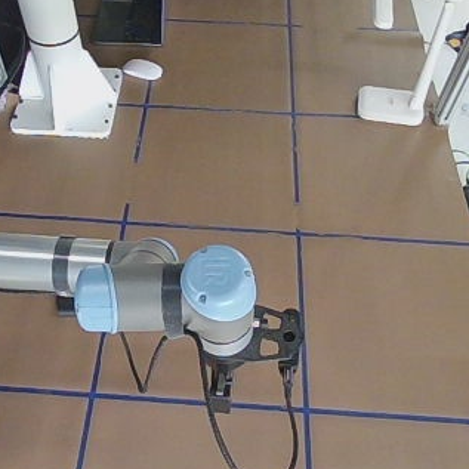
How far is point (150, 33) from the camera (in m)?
1.656
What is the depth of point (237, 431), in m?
0.986
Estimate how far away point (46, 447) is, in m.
0.972
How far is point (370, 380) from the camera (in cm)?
104.2
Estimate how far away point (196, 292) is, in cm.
54.8
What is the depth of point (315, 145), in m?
1.400
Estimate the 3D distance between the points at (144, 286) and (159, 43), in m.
1.236
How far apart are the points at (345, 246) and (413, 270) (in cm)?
15.2
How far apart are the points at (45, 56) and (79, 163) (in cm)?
26.3
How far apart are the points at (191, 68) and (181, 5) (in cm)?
32.7
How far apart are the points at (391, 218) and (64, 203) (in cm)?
76.5
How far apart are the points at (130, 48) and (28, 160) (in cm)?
50.9
